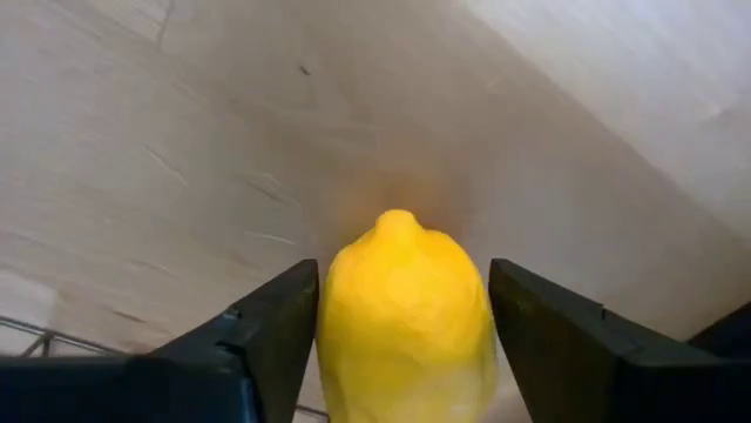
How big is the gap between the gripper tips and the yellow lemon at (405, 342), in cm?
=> Distance from the claw tips to the yellow lemon at (405, 342) is estimated at 2.9 centimetres.
